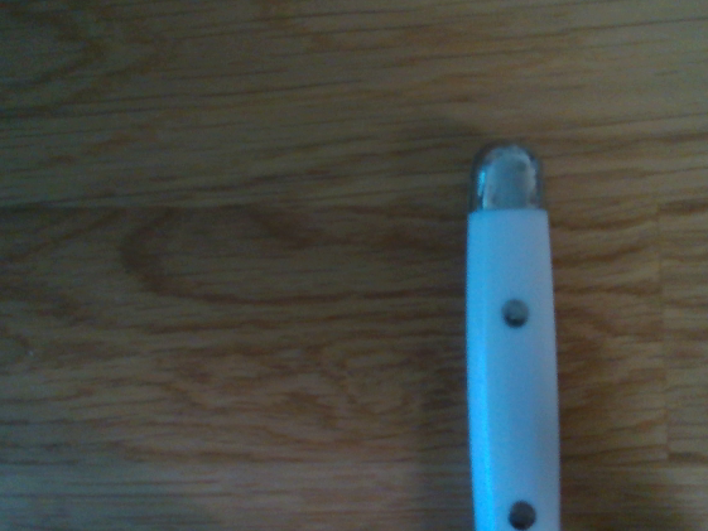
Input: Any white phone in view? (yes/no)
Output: no
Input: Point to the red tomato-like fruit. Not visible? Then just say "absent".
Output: absent
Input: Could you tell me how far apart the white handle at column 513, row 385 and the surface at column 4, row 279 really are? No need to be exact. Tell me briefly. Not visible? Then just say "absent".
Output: 0.10 meters
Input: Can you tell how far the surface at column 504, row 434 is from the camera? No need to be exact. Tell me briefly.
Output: Around 0.14 meters.
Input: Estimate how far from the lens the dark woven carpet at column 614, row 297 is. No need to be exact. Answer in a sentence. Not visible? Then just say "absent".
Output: absent
